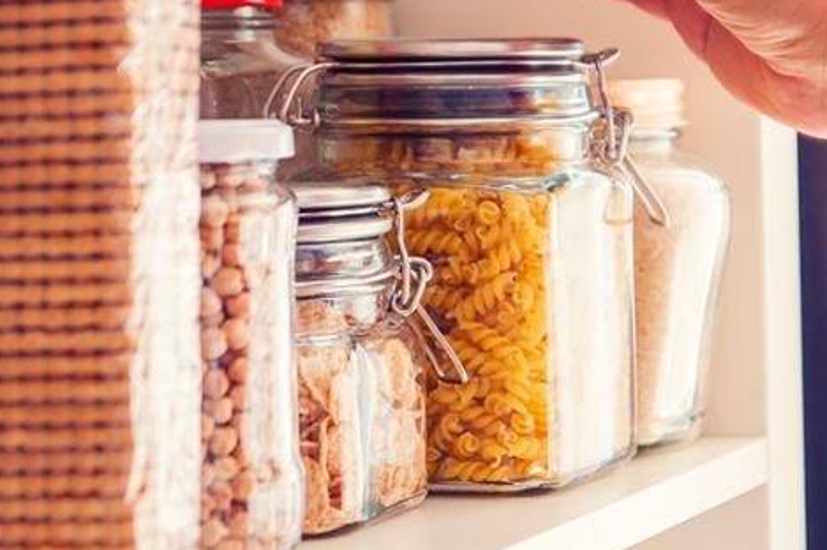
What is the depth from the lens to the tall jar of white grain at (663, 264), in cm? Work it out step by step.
Edges: (666, 78), (691, 438)
Real size parallel to the image plane ≈ 13.8 cm
Apparent size = √((691 - 666)² + (438 - 78)²) = 361 px
Focal length ≈ 2910 px
Distance = focal length · real size / apparent size = 2910 · 13.8 / 361 = 111.2 cm
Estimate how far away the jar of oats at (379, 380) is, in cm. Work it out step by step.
Edges: (370, 183), (381, 515)
Real size parallel to the image plane ≈ 11.0 cm
Apparent size = √((381 - 370)² + (515 - 183)²) = 332 px
Distance = focal length · real size / apparent size = 2910 · 11.0 / 332 = 96.4 cm
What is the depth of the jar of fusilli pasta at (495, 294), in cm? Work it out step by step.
Edges: (466, 41), (466, 491)
Real size parallel to the image plane ≈ 15.9 cm
Apparent size = 491 - 41 = 450 px
Distance = focal length · real size / apparent size = 2910 · 15.9 / 450 = 102.8 cm
